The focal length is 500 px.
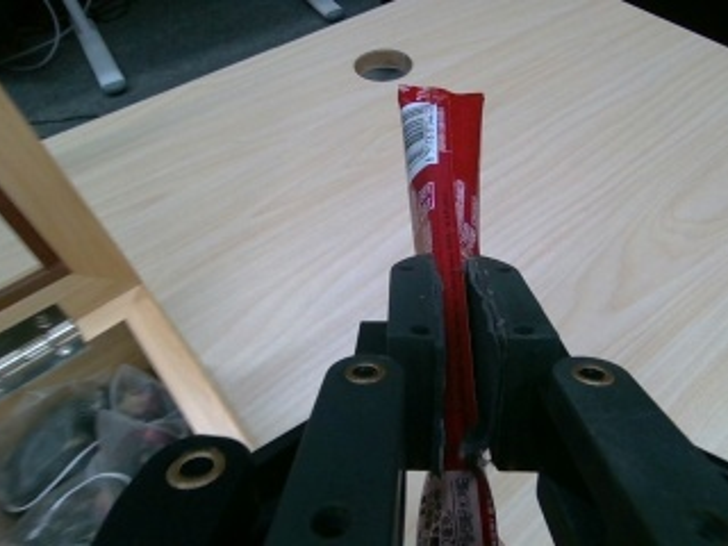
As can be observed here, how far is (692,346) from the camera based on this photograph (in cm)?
24.5

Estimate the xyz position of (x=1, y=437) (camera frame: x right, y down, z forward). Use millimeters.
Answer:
(-122, 56, 178)

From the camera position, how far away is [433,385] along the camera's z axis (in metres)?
0.079

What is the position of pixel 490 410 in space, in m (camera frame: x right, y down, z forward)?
(0.021, 0.023, 0.081)

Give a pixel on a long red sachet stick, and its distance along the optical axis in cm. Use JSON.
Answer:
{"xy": [444, 187], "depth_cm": 11.4}

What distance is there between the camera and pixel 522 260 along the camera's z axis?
28.6 cm

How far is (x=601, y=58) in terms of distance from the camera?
40.8cm

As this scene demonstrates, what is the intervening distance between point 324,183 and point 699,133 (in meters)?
0.278

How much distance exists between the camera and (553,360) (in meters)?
0.075

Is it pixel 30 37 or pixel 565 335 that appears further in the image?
pixel 30 37

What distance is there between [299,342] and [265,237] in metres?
0.080

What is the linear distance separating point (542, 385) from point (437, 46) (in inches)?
16.63

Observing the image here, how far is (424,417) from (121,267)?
162 mm

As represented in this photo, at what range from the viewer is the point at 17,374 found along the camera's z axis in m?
0.188

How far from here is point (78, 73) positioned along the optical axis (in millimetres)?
1642

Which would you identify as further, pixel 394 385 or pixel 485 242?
pixel 485 242

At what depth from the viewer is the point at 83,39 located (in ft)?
5.567

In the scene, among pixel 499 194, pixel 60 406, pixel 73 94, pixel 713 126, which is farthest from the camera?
pixel 73 94
